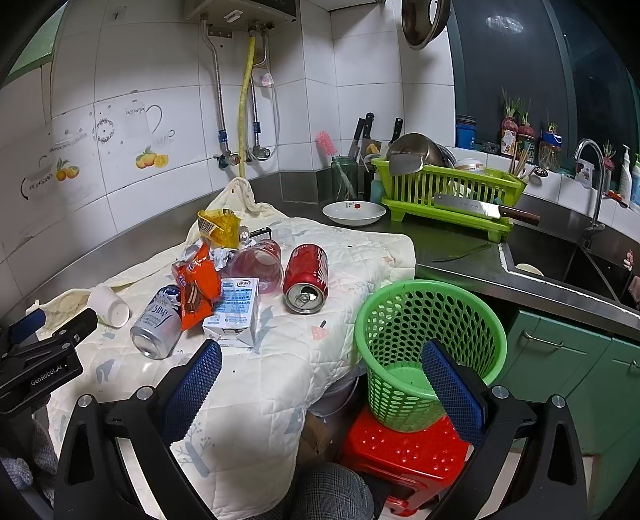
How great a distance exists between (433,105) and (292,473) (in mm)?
1087

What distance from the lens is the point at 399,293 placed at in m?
0.481

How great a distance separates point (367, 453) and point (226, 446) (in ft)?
1.132

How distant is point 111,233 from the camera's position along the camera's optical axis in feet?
1.461

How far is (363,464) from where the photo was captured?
1.374ft

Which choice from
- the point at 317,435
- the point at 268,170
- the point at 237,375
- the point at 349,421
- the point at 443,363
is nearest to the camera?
the point at 443,363

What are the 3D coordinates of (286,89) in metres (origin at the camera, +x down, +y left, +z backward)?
(-0.665, 0.116, -0.710)

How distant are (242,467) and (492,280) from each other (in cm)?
52.7

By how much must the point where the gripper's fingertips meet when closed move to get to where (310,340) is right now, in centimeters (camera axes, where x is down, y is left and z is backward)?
(5.4, 1.2, -19.1)

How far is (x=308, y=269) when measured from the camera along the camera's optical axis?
352 mm

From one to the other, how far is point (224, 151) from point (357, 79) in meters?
0.615

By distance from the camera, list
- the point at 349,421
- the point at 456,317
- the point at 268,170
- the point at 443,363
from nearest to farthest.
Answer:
the point at 443,363 → the point at 456,317 → the point at 349,421 → the point at 268,170

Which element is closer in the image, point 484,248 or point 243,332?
point 243,332

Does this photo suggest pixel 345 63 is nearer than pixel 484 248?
No

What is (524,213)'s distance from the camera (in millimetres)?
435

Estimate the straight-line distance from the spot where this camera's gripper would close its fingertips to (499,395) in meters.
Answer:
0.093

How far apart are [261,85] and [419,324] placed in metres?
0.918

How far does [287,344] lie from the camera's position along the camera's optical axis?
0.312 m

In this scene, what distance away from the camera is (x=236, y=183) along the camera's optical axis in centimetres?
68.6

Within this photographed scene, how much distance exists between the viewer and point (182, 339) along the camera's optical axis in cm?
32.1

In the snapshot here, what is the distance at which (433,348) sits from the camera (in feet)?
0.317

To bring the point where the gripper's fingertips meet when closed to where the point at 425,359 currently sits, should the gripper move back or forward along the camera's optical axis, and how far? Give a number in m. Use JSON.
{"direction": "back", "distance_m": 0.026}

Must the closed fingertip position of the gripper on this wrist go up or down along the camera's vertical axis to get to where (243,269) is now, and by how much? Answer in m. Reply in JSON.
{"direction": "up", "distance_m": 0.041}

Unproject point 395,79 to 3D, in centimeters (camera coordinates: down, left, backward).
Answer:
(-74.0, -29.4, -69.4)

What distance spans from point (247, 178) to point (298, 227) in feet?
1.057

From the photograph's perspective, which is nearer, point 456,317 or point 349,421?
point 456,317

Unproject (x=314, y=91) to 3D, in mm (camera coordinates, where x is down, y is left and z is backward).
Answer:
(-655, 16, -714)
